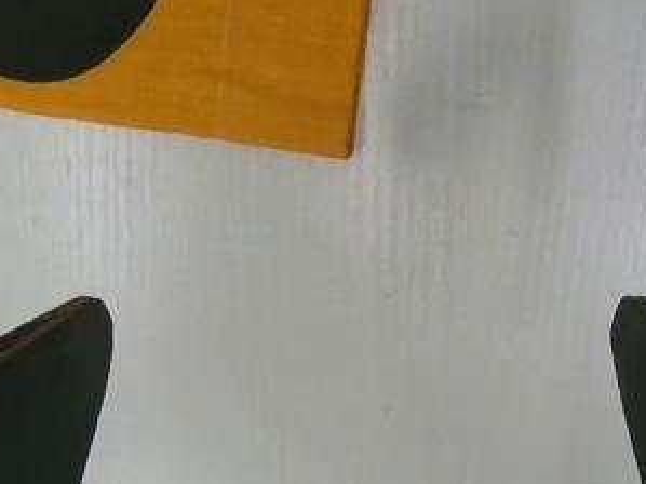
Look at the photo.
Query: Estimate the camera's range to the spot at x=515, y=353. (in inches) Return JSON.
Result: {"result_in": 11}
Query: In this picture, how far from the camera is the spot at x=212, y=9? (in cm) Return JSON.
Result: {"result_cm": 28}
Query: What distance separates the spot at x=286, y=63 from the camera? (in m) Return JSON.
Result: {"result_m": 0.28}
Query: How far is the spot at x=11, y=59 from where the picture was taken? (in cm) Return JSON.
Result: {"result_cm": 30}
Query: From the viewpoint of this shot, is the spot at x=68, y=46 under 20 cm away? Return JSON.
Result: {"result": false}
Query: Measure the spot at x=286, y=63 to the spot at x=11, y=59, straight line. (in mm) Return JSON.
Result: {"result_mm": 102}
